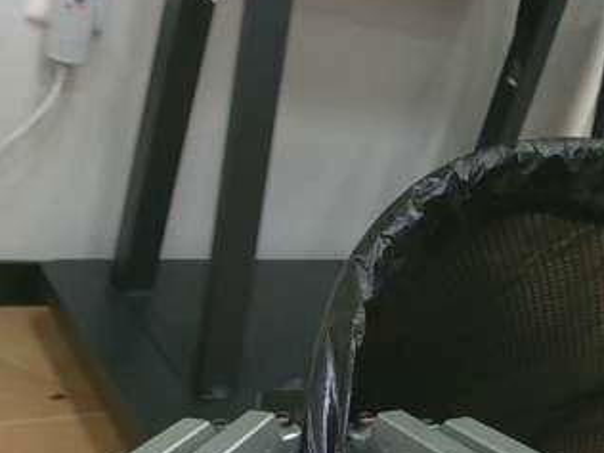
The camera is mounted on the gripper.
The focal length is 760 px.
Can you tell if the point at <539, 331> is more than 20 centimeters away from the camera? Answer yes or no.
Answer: yes
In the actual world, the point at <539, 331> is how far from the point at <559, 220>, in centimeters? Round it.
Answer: 4 centimeters
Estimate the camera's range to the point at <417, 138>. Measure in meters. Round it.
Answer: 1.16 meters
